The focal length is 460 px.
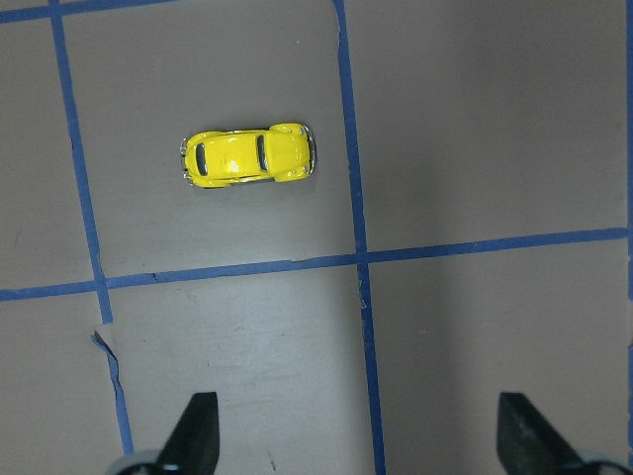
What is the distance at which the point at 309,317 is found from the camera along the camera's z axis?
42.7 centimetres

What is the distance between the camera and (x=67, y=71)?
400 millimetres

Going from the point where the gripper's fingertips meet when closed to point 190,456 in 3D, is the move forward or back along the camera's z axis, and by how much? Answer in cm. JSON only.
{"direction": "back", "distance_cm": 4.5}

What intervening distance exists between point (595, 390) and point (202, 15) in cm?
49.5

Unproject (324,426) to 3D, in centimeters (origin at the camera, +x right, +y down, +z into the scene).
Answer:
(0.4, 18.3, 44.1)

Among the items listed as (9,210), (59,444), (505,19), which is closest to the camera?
(505,19)

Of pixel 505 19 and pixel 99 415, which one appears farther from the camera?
pixel 99 415

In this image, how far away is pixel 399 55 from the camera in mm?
392

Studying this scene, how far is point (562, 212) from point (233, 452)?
15.05 inches

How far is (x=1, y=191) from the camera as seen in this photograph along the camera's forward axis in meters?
0.416

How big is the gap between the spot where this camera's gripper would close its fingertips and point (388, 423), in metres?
0.308

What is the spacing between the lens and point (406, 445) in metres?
0.442

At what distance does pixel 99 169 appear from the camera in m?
0.412

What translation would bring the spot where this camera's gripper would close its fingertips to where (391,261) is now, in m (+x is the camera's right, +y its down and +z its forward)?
(0.052, -0.036, 0.257)

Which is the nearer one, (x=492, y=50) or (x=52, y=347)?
(x=492, y=50)

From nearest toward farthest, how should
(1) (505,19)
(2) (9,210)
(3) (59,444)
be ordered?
(1) (505,19)
(2) (9,210)
(3) (59,444)

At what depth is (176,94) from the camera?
40.2cm

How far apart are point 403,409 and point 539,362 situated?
13.5 centimetres

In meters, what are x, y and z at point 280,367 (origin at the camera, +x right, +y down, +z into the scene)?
(-0.038, 0.124, 0.434)

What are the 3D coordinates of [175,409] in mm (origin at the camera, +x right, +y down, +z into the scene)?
(-141, 167, 442)

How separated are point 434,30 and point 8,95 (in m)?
0.378

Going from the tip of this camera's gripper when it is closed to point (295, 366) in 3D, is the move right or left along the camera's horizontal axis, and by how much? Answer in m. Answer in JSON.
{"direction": "left", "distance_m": 0.036}

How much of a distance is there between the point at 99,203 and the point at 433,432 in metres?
0.380

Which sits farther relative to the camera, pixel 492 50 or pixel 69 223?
pixel 69 223

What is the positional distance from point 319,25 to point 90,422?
429 millimetres

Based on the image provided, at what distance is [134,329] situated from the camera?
432 millimetres

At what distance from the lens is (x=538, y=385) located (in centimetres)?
43.1
